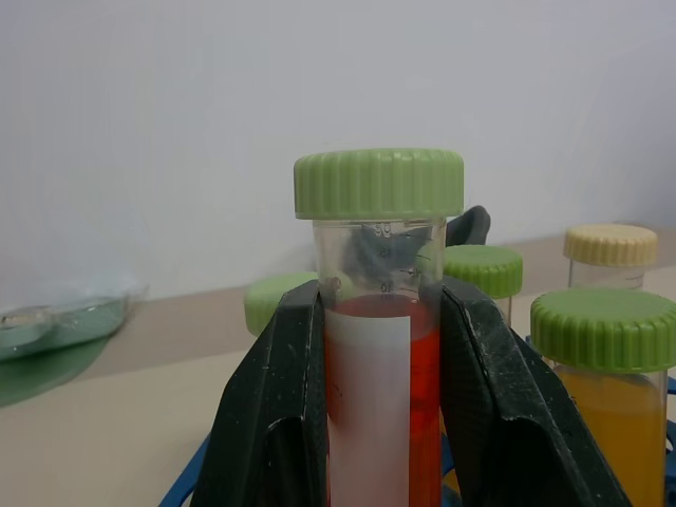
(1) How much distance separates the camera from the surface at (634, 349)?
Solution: 4 inches.
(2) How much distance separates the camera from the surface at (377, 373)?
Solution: 3 inches.
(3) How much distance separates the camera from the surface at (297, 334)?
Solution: 3 inches.
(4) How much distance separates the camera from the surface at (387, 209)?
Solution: 3 inches.
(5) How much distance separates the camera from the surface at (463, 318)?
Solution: 3 inches.
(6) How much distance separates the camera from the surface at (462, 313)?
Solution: 3 inches.
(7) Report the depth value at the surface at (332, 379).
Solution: 3 inches.
